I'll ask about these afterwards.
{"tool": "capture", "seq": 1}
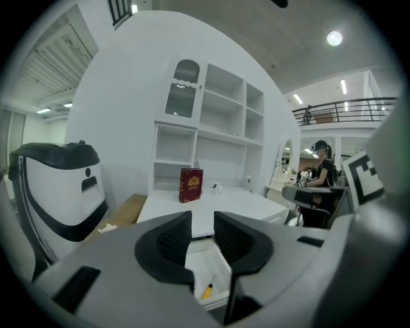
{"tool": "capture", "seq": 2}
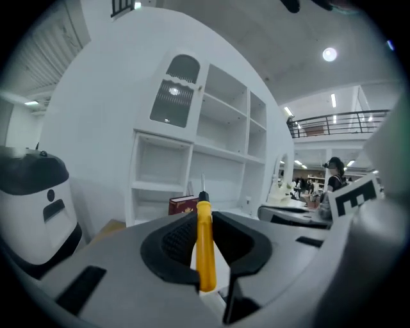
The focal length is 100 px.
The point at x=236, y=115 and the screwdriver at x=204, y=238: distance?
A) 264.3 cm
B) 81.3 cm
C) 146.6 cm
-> B
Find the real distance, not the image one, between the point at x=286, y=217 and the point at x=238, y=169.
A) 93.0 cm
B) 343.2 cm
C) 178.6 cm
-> A
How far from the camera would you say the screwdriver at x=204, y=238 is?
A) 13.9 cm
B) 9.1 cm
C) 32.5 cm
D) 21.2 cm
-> B
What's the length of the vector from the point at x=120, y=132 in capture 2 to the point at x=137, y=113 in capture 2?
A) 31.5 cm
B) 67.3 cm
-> A
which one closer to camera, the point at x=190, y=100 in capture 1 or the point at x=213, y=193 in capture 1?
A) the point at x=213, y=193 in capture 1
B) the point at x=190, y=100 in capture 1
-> B
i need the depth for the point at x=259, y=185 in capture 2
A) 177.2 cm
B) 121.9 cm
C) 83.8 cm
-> C
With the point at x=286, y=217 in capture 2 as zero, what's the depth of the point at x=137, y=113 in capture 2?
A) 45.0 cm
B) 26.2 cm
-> B
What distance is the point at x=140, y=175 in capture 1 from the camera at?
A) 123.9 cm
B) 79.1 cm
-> B
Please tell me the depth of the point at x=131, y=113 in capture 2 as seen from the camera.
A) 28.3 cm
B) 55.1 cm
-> B
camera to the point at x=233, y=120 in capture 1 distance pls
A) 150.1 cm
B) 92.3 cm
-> B
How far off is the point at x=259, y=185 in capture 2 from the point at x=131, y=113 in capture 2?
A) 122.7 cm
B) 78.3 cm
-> A
